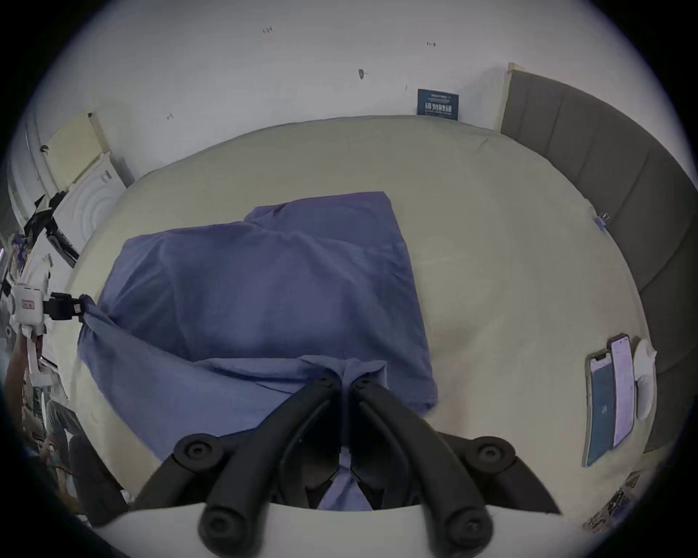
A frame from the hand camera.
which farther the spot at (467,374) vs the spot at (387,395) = The spot at (467,374)
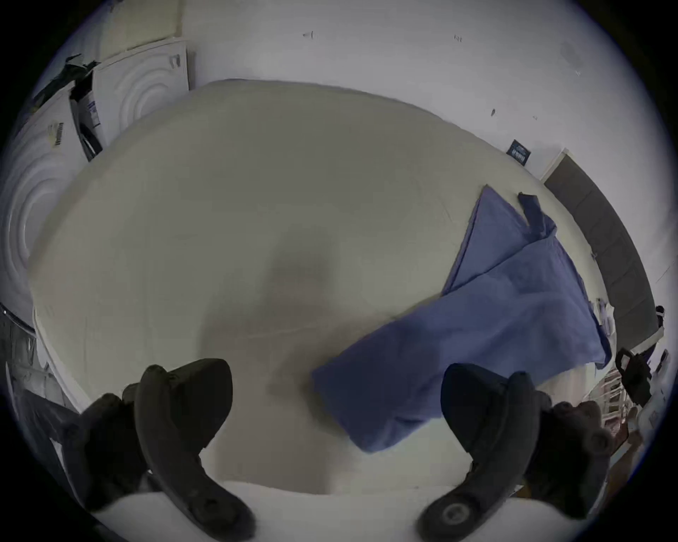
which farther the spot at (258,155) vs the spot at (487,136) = The spot at (487,136)
